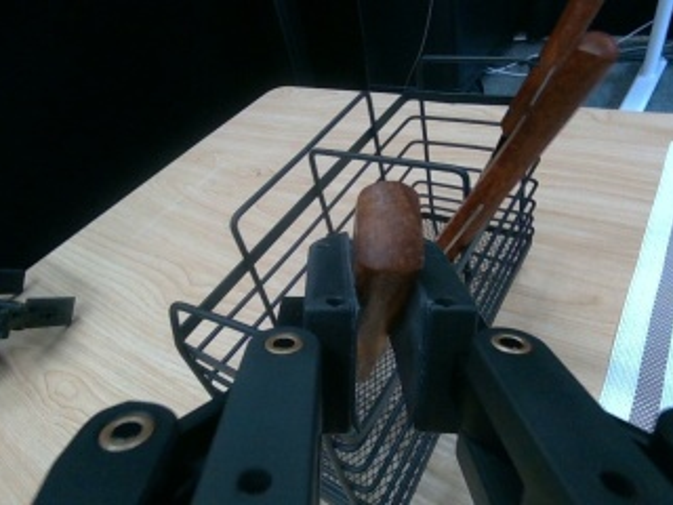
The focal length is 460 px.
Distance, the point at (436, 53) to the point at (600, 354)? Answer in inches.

The direct distance between the point at (436, 53) and the point at (600, 354) works out to 58.1 inches.

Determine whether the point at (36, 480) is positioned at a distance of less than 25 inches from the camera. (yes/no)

Yes.

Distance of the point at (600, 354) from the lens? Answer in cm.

The point at (600, 354) lies at roughly 26.4 centimeters from the camera.

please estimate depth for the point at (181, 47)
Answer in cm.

The distance from the camera to the point at (181, 47) is 109.4 centimeters.

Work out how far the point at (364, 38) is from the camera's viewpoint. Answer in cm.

The point at (364, 38) is at a depth of 152.1 centimeters.

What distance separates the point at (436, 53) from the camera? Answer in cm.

From where the picture was taken, the point at (436, 53) is about 153.6 centimeters away.

